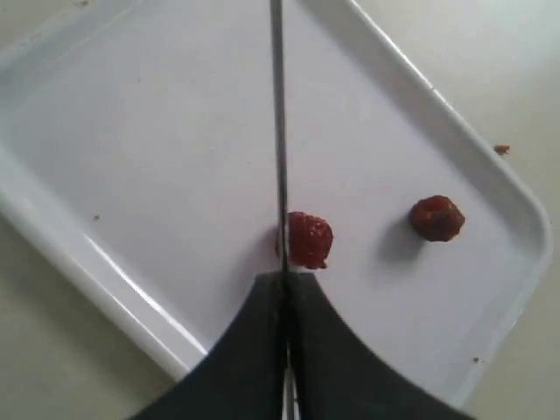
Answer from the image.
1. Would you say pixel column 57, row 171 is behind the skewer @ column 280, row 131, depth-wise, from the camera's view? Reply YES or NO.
NO.
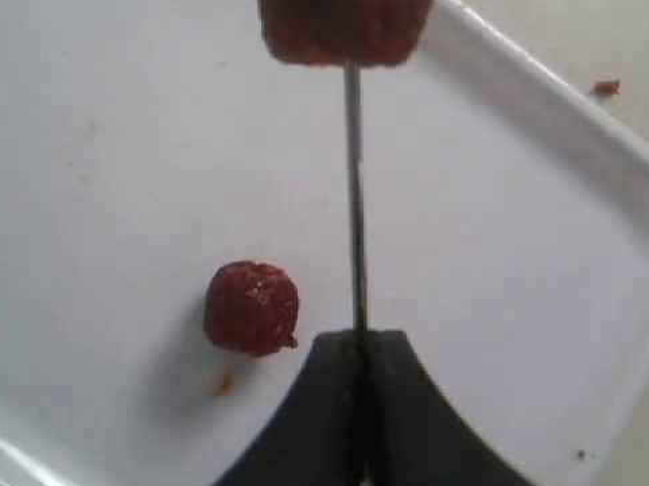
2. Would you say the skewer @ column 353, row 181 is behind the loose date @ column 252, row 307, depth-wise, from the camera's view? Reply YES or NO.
YES.
